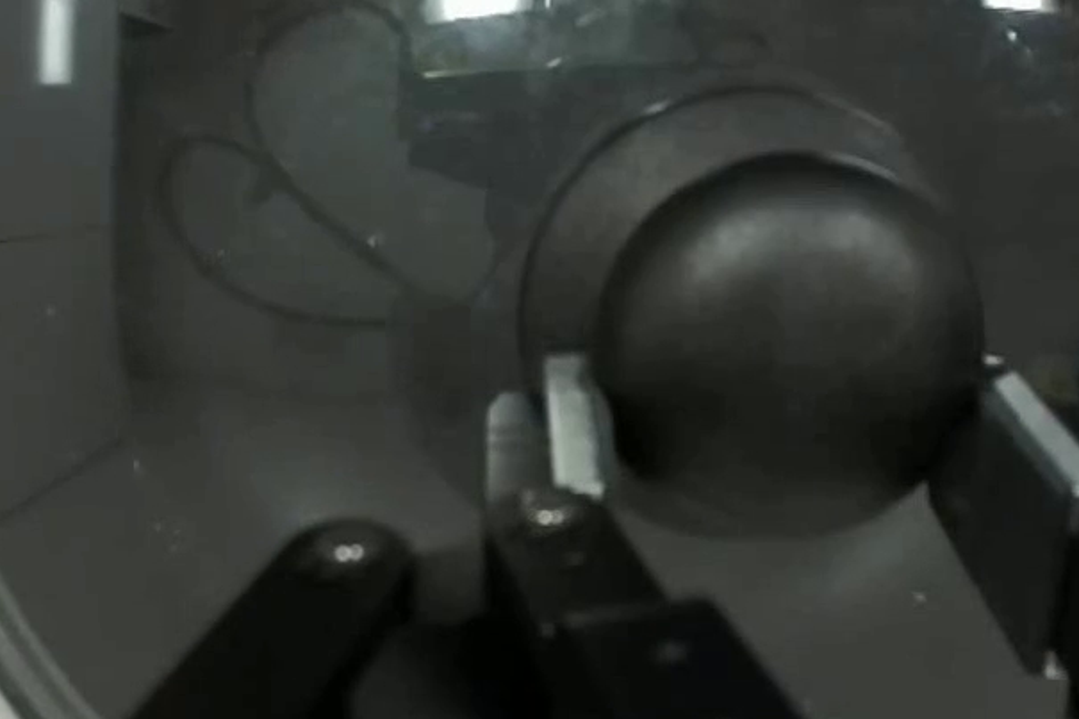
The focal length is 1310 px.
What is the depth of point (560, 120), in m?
0.201
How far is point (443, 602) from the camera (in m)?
0.120
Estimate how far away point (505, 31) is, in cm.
19.9
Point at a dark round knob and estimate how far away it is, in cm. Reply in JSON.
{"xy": [785, 345], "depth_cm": 15.8}
